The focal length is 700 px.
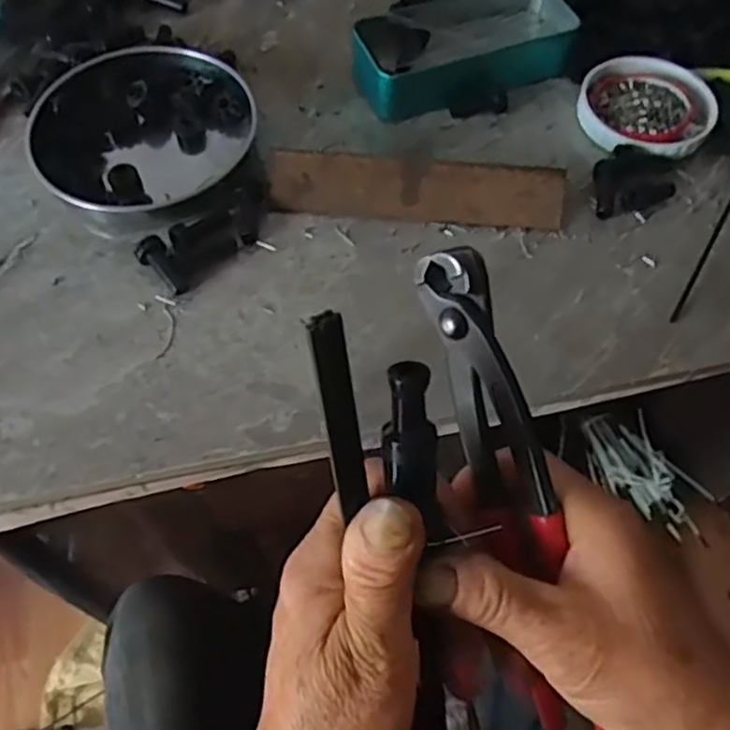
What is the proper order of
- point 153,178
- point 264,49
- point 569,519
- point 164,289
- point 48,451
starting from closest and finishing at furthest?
point 569,519 < point 48,451 < point 164,289 < point 153,178 < point 264,49

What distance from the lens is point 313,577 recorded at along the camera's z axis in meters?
0.236

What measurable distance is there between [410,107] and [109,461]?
30.9 centimetres

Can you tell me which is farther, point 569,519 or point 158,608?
point 158,608

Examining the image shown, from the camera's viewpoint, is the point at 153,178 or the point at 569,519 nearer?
the point at 569,519

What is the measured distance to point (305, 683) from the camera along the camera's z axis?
224 mm

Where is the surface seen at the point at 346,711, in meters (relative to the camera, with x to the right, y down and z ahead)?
(-0.006, 0.109, 0.219)

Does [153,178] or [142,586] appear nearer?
[153,178]

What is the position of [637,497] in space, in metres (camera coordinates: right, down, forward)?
(0.436, 0.212, 1.119)

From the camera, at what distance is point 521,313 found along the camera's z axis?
40.5 centimetres

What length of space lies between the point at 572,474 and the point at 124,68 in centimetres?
41.8

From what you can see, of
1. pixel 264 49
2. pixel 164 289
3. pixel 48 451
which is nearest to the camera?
pixel 48 451

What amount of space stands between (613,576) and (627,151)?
309mm

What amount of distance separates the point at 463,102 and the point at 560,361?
0.214 m

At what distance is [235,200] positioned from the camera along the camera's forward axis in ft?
1.419

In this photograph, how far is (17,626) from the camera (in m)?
1.033

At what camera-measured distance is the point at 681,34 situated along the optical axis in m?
0.512

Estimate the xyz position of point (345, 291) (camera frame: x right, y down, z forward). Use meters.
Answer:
(-0.011, -0.043, 0.408)

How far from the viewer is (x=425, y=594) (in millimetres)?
233

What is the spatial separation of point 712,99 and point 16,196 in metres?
0.470

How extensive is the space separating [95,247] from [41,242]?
0.114ft

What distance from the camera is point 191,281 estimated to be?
0.410 m

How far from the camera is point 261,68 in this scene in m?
0.514
